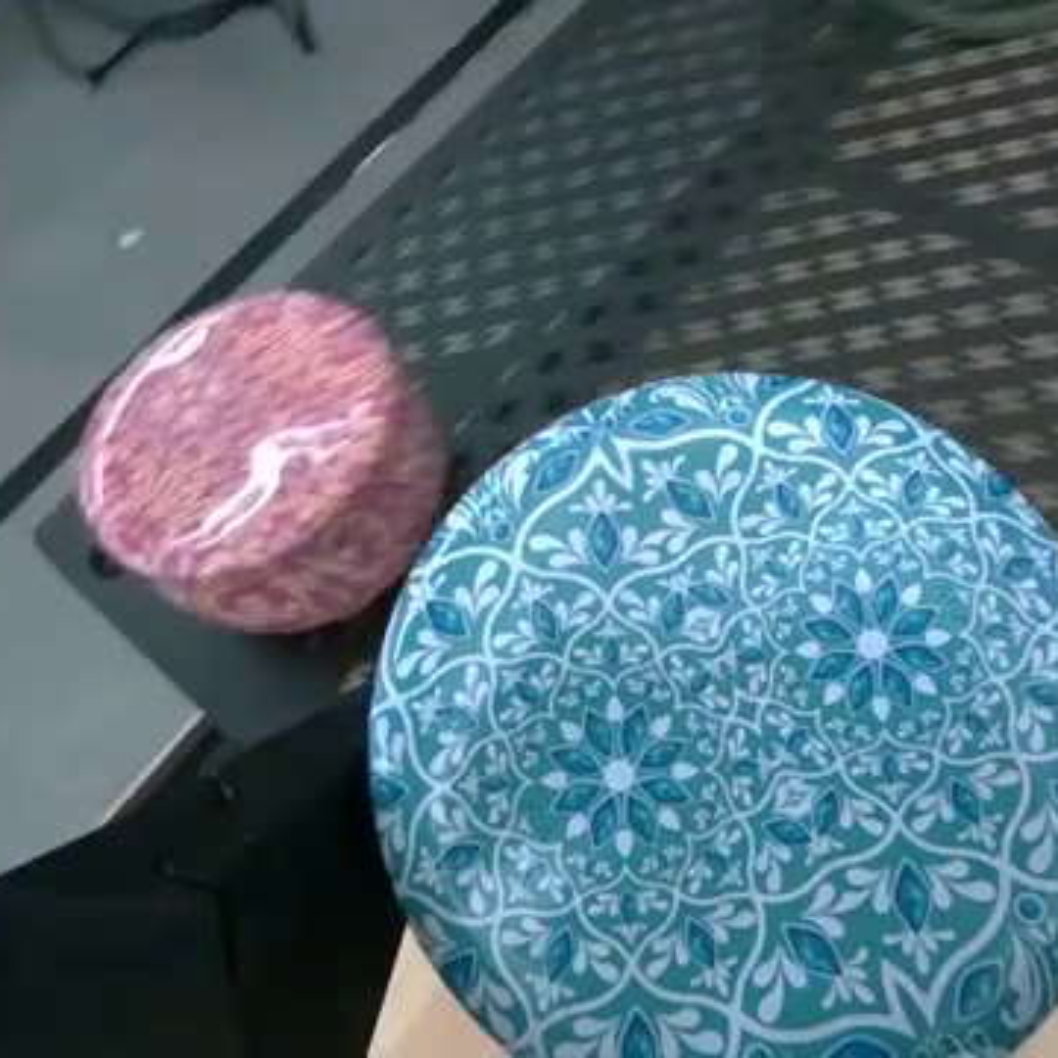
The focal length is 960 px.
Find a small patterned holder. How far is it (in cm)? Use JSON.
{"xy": [263, 442], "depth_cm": 16.9}
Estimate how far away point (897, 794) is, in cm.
7.2
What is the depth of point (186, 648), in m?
0.20
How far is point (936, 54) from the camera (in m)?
0.24
